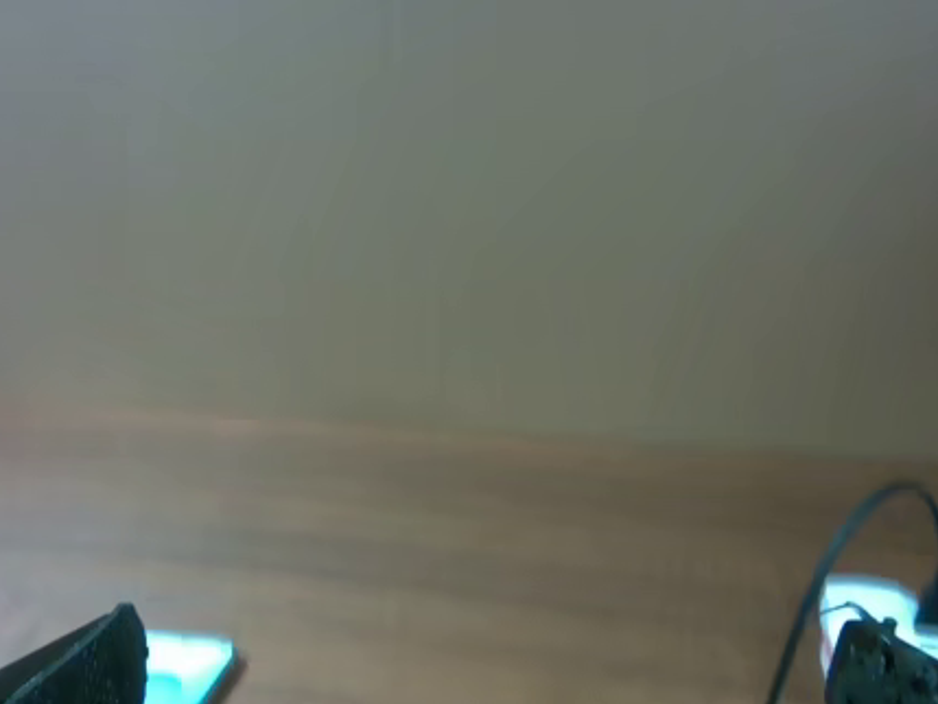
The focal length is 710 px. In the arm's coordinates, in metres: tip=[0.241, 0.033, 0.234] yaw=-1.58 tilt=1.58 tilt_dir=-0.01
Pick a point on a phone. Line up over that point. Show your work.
Phone: at (182, 689)
Going straight down, the gripper lands: below the image
Offset right in the image ≈ -0.178 m
Offset up in the image ≈ 0.219 m
Image right, in the arm's axes = (cos(yaw), sin(yaw)) = (cos(-1.58), sin(-1.58)) = (-0.009, -1.000)
Image up, in the arm's axes = (-sin(yaw), cos(yaw)) = (1.000, -0.009)
Move = offset right × image right + offset up × image up = -0.178 × (-0.009, -1.000) + 0.219 × (1.000, -0.009) = (0.221, 0.176) m
Goal = tip + move = (0.241, 0.033) + (0.221, 0.176) = (0.462, 0.209) m
Length of the move = √(0.221² + 0.176²) = 0.283 m
Lined up before moving (within 0.02 m)? 0.283 ≥ 0.02, so no
